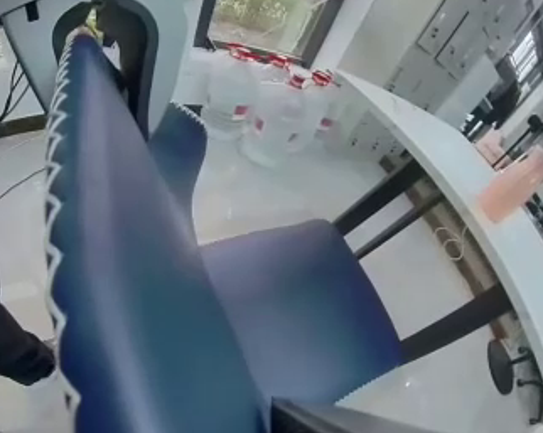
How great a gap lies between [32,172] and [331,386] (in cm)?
137.9

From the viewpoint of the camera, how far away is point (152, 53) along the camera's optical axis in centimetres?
13.7

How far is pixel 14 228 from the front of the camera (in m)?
0.68

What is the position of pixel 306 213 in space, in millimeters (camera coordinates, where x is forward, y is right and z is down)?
(1394, 186, -20)

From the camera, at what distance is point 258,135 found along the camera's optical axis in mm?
1411

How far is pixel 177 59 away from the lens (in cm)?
15.3

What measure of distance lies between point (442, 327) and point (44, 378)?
1.06m

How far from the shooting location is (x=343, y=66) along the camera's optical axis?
1.77 m

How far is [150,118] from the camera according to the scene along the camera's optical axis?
0.16 metres

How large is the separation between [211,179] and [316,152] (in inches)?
36.11

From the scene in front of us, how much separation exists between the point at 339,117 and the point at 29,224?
1928 mm

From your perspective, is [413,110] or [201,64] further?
[201,64]

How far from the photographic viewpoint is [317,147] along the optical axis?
196.0 cm

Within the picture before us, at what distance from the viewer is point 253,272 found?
0.49 meters

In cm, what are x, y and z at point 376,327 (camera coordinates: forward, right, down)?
(56.0, 26.0, 25.5)

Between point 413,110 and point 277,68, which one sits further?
point 277,68

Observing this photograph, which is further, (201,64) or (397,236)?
(397,236)

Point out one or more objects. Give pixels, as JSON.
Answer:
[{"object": "backrest", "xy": [134, 347]}]
